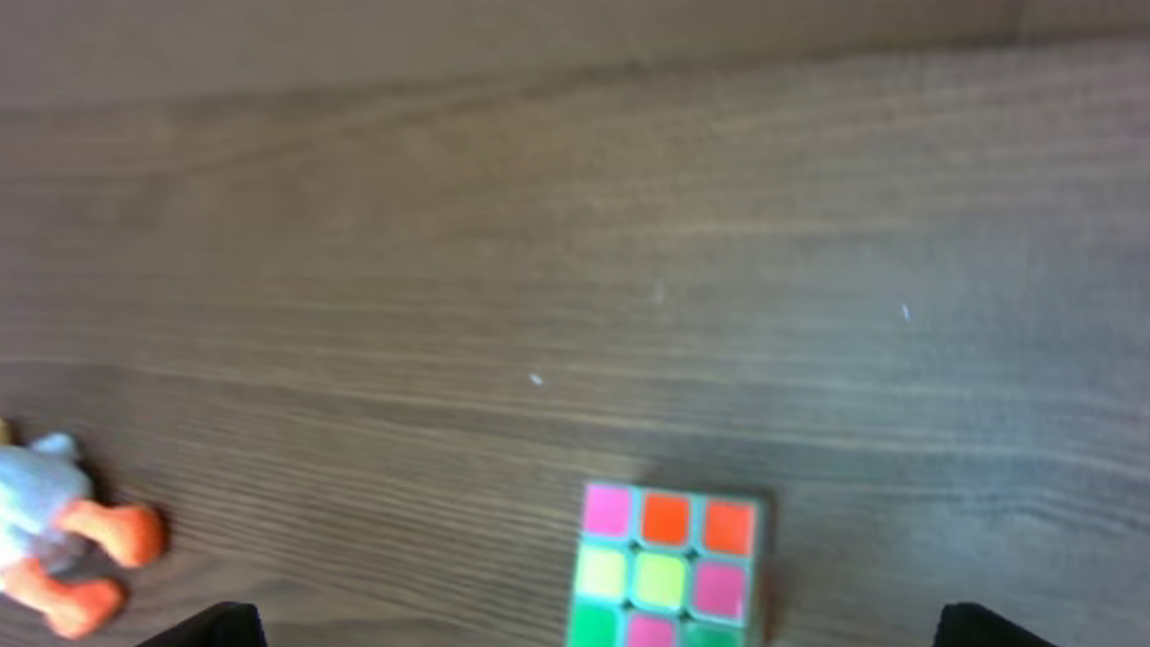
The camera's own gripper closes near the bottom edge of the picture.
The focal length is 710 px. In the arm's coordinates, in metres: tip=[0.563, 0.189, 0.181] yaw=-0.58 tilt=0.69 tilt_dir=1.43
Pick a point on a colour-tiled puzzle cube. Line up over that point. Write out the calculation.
Colour-tiled puzzle cube: pixel (663, 602)
Spot straight below the gripper: (724, 576)
Offset right in the picture ≈ -0.020 m
Offset up in the picture ≈ -0.008 m
Picture right, in the arm's axes = (cos(yaw), sin(yaw)) = (cos(-0.58), sin(-0.58)) = (0.836, -0.548)
Picture up, in the arm's axes = (-sin(yaw), cos(yaw)) = (0.548, 0.836)
Move = offset right × picture right + offset up × picture up = -0.020 × (0.836, -0.548) + (-0.008) × (0.548, 0.836) = (-0.021, 0.004) m
New position = tip + move = (0.563, 0.189) + (-0.021, 0.004) = (0.542, 0.193) m
Distance to move = √((-0.021)² + 0.004²) = 0.021 m
Lined up before moving (within 0.02 m)? 0.021 ≥ 0.02, so no
